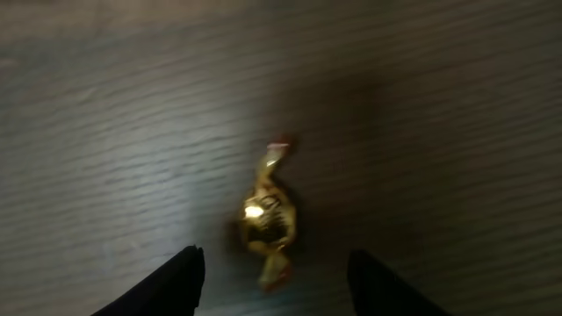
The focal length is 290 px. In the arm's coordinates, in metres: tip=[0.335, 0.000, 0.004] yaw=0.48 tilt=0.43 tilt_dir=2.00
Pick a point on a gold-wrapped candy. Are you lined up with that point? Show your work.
Gold-wrapped candy: at (268, 219)
Spot straight below the gripper: (279, 242)
Error right in the picture ≈ -0.004 m
Error up in the picture ≈ 0.009 m
Picture right, in the arm's axes = (cos(yaw), sin(yaw)) = (cos(0.48), sin(0.48)) = (0.887, 0.462)
Picture up, in the arm's axes = (-sin(yaw), cos(yaw)) = (-0.462, 0.887)
Move = error right · picture right + error up · picture up = -0.004 · (0.887, 0.462) + 0.009 · (-0.462, 0.887) = (-0.008, 0.006) m
New position = tip + move = (0.335, 0.000) + (-0.008, 0.006) = (0.327, 0.006) m
Length of the move = √((-0.008)² + 0.006²) = 0.010 m
Lined up (within 0.02 m)? 0.010 < 0.02, so yes
